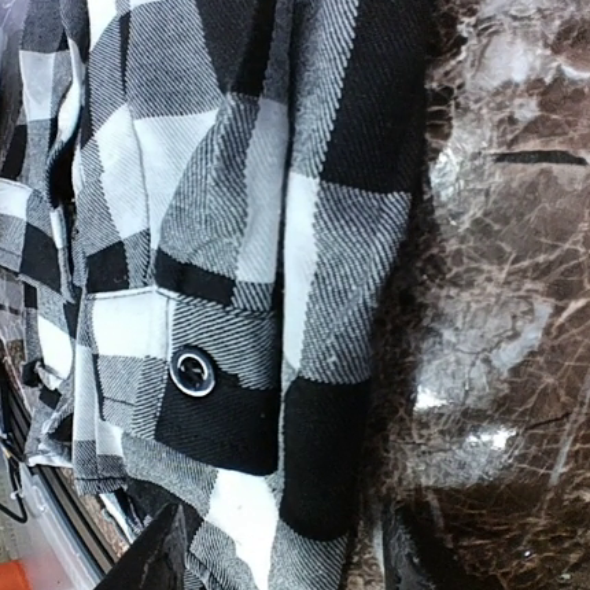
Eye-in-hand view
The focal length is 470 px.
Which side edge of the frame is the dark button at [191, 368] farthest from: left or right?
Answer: right
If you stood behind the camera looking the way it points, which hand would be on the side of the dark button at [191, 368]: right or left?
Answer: left
